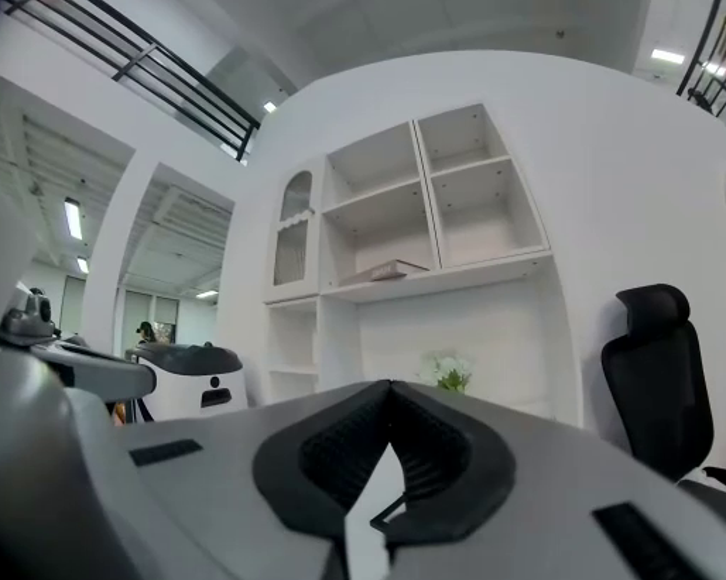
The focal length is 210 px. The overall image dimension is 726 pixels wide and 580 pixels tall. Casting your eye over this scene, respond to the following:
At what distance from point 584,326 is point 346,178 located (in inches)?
46.45

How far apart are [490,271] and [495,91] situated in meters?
1.12

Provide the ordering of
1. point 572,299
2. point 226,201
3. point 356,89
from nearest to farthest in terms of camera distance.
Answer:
point 572,299
point 356,89
point 226,201

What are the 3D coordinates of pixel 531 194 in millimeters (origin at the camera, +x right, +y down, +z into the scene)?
(451, -262, 438)

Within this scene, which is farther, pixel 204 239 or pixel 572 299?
pixel 204 239

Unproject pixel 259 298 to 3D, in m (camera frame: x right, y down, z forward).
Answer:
(-0.655, 0.056, 1.309)

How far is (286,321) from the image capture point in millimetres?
918

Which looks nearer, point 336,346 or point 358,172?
point 336,346

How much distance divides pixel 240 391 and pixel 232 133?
2.86m

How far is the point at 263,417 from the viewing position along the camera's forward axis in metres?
0.07

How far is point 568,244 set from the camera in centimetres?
52.9

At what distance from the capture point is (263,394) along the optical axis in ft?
3.76

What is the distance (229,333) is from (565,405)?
184.1 centimetres

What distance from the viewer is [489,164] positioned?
0.52 metres

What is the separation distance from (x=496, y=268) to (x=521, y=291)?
23.1cm

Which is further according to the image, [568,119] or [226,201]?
[226,201]

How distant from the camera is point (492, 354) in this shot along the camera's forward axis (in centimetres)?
63.2

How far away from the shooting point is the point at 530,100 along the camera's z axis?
64.7 centimetres

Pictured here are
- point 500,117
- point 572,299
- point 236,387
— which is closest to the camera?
point 572,299

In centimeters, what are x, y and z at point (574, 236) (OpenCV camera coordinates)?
(73.4, -18.6, 52.1)

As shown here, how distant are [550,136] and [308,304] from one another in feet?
4.13

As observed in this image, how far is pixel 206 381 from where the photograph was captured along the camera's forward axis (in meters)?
0.87

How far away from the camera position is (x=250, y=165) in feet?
6.25
